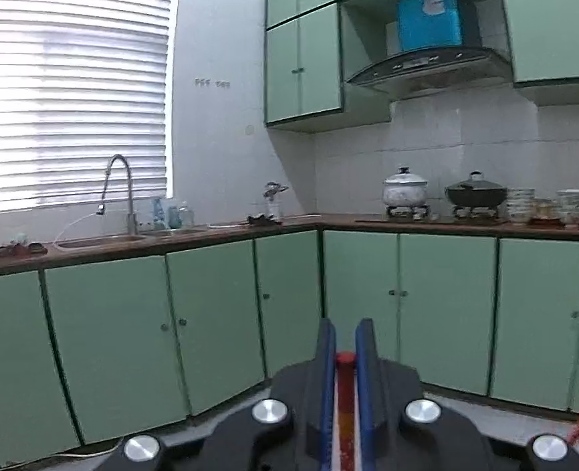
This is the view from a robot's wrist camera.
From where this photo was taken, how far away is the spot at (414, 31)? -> 180.3 centimeters
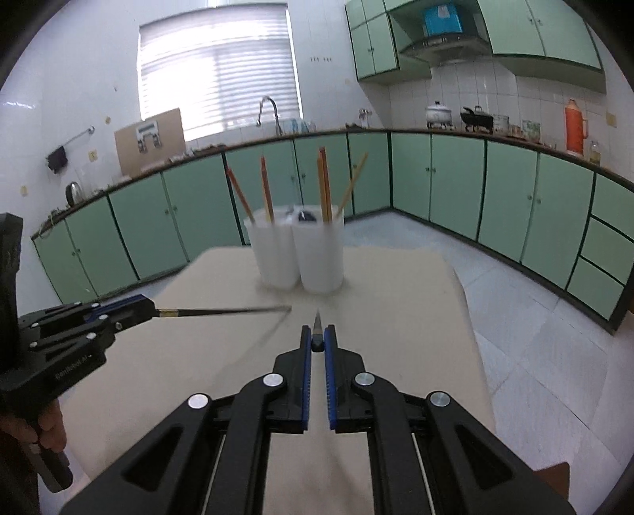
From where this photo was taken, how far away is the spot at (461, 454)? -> 4.3 centimeters
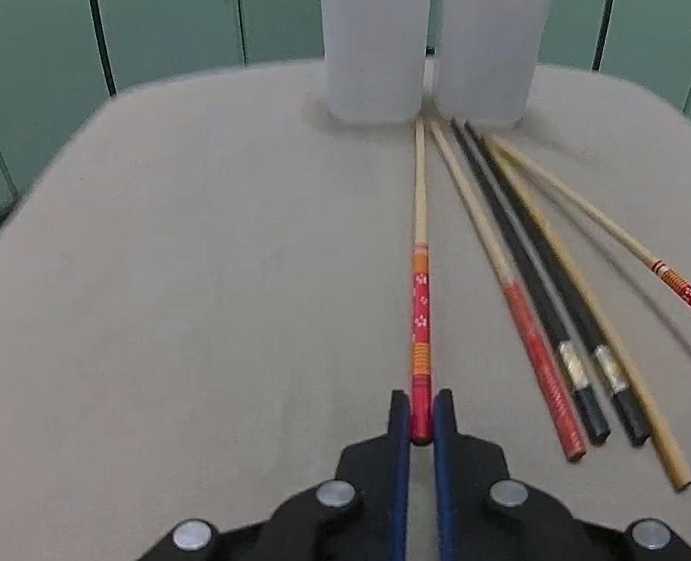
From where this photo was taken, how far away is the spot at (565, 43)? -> 137.4 centimeters
